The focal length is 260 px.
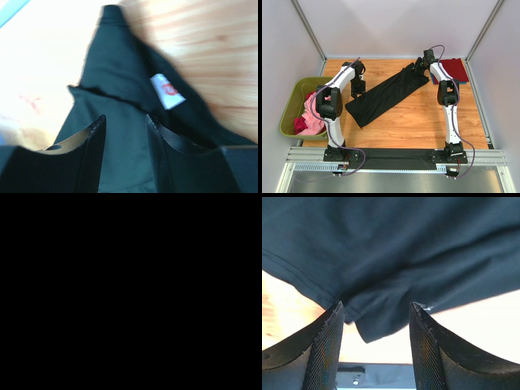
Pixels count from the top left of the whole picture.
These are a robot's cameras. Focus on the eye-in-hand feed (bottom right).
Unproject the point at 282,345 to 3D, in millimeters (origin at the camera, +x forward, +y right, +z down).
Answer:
(84, -36, 17)

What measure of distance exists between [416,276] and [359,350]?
188mm

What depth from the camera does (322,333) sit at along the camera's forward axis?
0.096 m

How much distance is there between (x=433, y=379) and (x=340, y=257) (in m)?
0.150

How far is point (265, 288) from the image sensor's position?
245 millimetres

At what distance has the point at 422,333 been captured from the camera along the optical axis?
4.19 inches

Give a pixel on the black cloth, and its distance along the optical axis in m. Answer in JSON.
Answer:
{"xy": [426, 212], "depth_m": 0.178}

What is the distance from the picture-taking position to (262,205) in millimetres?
166

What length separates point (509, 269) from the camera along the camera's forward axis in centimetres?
23.5

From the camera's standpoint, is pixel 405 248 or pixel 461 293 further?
pixel 461 293

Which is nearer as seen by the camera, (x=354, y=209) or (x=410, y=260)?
(x=354, y=209)

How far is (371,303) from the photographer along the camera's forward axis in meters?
0.266

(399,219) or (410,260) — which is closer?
(399,219)

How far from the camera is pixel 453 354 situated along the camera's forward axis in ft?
0.261

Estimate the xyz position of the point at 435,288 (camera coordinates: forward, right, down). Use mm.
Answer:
(251, 42, -5)

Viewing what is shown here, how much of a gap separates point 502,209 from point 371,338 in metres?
0.197

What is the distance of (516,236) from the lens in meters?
0.202

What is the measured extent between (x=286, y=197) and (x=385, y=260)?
92 millimetres
